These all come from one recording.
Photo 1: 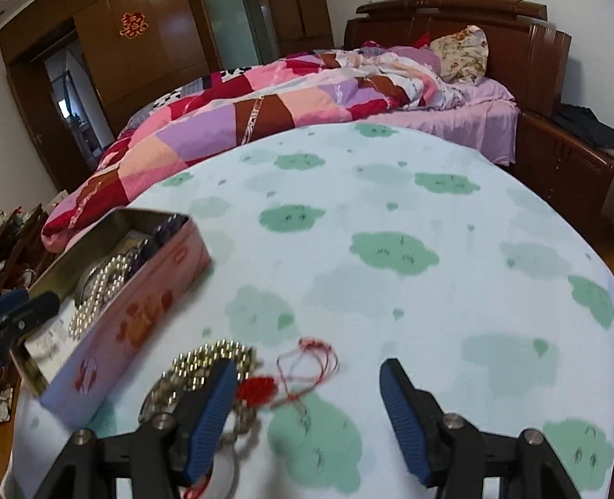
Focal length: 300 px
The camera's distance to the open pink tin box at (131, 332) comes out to 18.5 centimetres.
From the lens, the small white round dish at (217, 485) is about 10.8 centimetres away.
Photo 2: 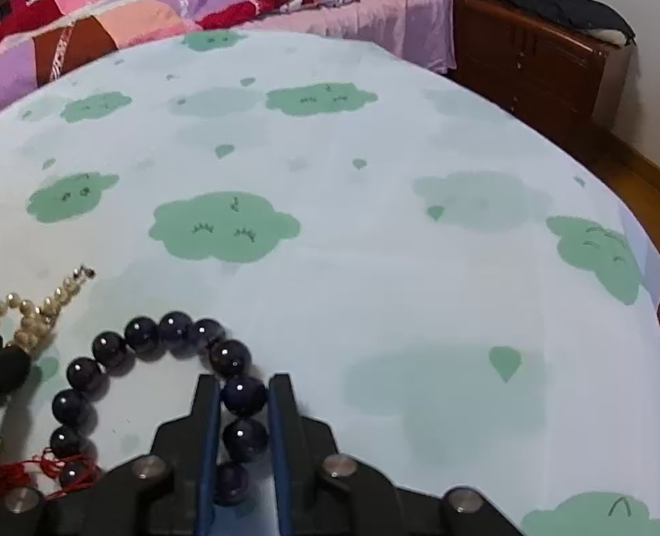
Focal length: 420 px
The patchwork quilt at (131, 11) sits 74.1 centimetres from the camera.
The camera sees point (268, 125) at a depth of 23.6 centimetres.
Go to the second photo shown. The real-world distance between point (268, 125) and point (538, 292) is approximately 17.3 centimetres.
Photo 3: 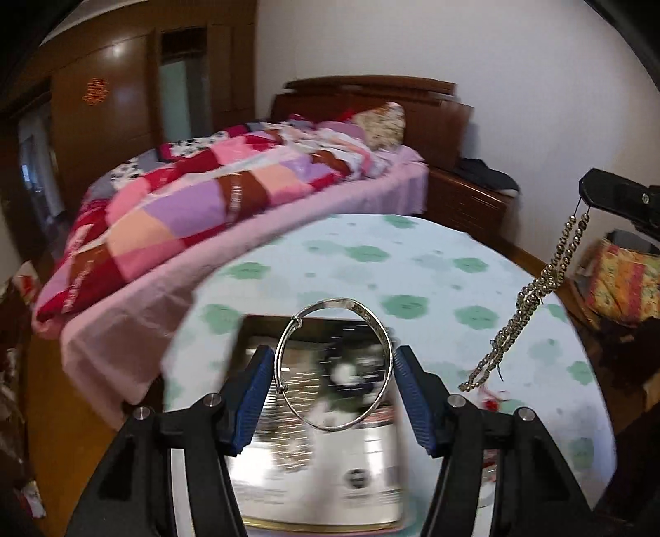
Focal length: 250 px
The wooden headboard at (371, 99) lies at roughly 150.1 centimetres from the camera.
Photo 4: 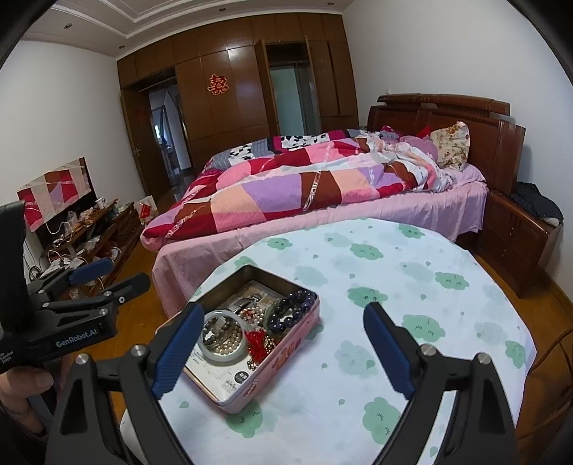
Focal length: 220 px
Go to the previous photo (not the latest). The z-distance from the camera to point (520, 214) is 133.5 centimetres.
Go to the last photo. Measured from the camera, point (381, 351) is 7.5 centimetres away.
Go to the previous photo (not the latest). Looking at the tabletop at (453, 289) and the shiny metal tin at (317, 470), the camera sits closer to the shiny metal tin.
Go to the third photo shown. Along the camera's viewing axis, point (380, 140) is 136.1 centimetres out.
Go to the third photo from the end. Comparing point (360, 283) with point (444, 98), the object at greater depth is point (444, 98).
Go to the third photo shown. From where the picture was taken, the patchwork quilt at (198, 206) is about 68.3 centimetres away.
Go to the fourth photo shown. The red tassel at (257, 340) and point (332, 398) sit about 12.3 centimetres from each other.
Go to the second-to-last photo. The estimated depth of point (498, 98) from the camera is 102.4 centimetres.
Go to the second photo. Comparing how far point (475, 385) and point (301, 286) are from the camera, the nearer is point (475, 385).
